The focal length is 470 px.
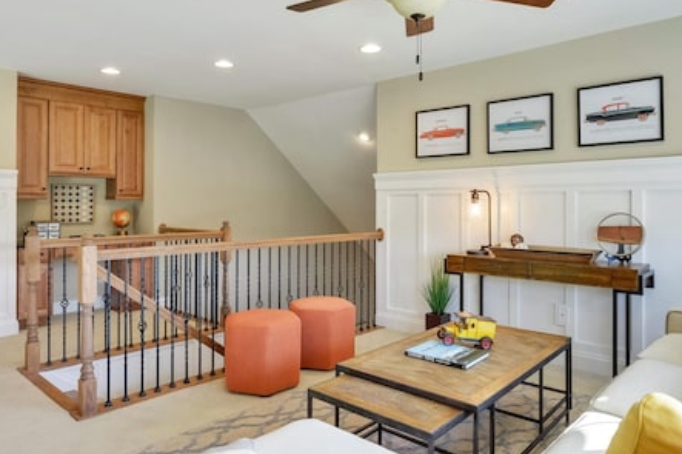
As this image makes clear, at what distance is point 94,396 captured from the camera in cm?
276

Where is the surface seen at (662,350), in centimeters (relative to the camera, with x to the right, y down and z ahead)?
(153, 58, 220)

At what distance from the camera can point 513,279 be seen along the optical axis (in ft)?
12.1

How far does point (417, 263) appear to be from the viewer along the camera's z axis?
14.4 feet

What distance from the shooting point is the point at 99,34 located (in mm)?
3431

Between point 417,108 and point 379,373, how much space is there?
9.62ft

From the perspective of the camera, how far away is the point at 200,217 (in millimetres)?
5871

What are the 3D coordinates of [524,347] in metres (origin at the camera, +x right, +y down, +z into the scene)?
(0.92, 0.60, 2.35)

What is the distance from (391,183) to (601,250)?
194 centimetres

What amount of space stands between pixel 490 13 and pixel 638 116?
49.5 inches

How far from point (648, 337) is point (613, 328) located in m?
0.37

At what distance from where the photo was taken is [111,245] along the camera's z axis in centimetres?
502

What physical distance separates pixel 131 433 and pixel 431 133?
10.4ft

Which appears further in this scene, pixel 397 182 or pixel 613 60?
pixel 397 182

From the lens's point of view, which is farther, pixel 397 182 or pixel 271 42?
pixel 397 182

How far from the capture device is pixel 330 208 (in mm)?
7163

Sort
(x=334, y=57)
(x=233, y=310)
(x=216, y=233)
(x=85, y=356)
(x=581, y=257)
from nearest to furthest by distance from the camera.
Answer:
(x=85, y=356), (x=581, y=257), (x=334, y=57), (x=216, y=233), (x=233, y=310)

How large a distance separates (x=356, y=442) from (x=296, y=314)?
200 cm

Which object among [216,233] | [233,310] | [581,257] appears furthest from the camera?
[233,310]

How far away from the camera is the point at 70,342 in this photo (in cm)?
438

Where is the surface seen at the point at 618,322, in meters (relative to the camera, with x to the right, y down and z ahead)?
(1.94, 0.67, 3.25)

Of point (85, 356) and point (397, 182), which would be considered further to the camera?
point (397, 182)

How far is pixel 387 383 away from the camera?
6.43 feet
